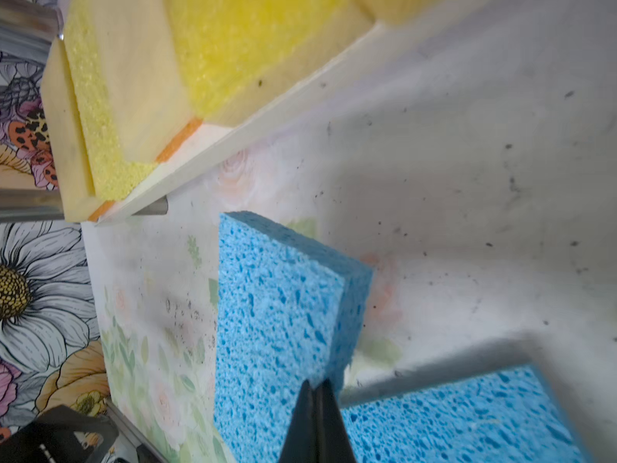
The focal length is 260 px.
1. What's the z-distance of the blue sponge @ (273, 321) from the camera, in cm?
I'd estimate 10.2 centimeters.
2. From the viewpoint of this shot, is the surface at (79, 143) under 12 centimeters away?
no
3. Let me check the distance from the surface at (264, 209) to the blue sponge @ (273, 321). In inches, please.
Best guess: 4.6 inches.
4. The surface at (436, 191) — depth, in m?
Somewhere near 0.128 meters.
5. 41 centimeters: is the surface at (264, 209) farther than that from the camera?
no
